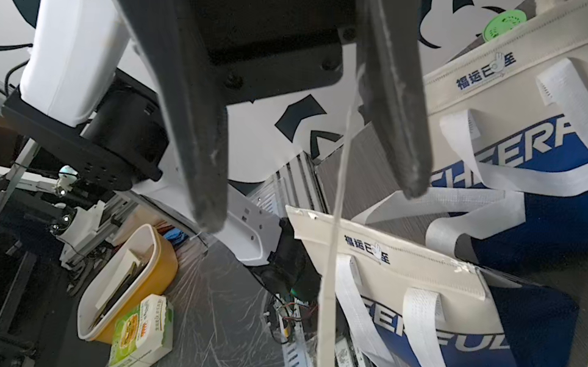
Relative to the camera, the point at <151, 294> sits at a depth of 36.4 in.
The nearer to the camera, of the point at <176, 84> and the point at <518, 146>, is the point at <176, 84>.
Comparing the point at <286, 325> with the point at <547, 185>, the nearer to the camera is the point at <547, 185>.
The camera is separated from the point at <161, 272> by 36.8 in.
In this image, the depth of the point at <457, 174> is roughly 15.8 in.
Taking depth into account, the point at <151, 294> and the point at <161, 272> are 1.8 in apart.
